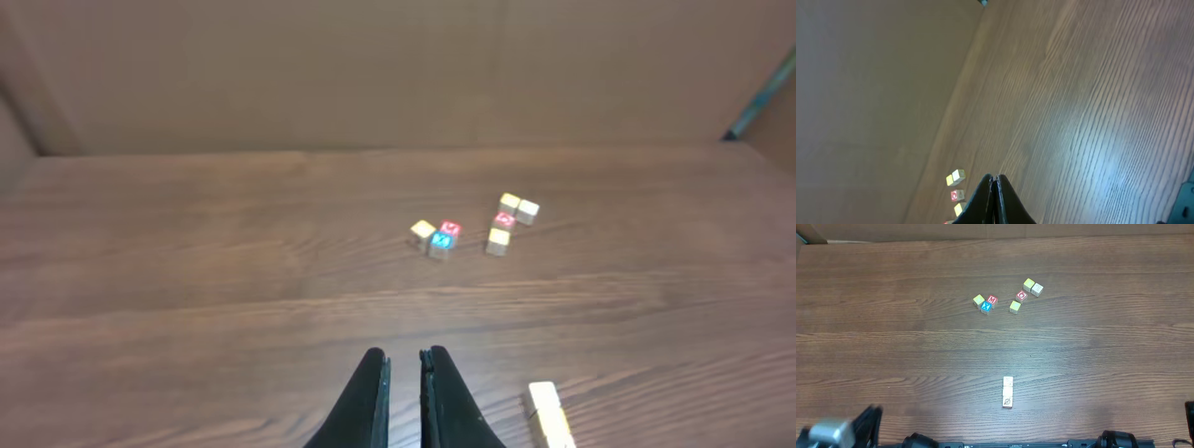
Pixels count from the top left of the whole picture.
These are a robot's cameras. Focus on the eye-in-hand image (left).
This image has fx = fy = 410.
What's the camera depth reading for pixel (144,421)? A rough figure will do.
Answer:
It's about 46 cm away.
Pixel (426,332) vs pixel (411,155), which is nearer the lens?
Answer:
Pretty sure it's pixel (426,332).
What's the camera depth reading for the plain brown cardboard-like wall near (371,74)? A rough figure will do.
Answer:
The camera is 76 cm from the plain brown cardboard-like wall near (371,74).
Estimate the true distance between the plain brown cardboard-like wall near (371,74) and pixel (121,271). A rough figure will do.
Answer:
About 53 cm apart.
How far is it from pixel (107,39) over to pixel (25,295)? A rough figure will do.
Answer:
Estimated: 42 cm.
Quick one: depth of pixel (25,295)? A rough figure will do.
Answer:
Somewhere near 55 cm.
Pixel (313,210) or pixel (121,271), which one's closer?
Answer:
That would be pixel (121,271).
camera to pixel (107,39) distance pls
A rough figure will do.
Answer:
Somewhere near 67 cm.
